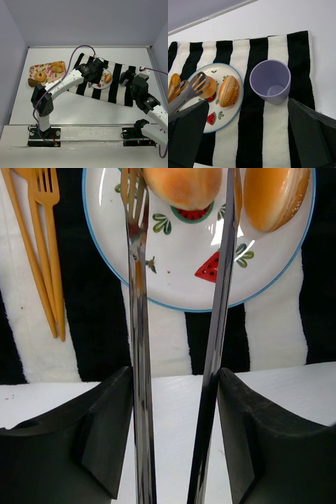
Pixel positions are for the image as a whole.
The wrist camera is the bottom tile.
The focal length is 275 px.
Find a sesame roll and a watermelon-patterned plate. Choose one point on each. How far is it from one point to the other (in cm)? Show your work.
Sesame roll: pixel (274, 192), depth ~ 20.5 cm
Watermelon-patterned plate: pixel (192, 304), depth ~ 27.1 cm
Offset in the image plane ~ 9.8 cm
Depth offset = 27.1 - 20.5 = 6.6 cm
Total distance = sqrt(offset in the image plane**2 + depth offset**2) = sqrt(9.8**2 + 6.6**2) = 11.8 cm
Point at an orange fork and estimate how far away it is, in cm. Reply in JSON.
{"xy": [48, 252], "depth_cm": 26.1}
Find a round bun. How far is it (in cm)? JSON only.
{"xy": [181, 183], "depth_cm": 20.9}
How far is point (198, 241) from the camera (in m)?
0.260
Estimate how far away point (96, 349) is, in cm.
29.0
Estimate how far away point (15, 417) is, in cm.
32.0
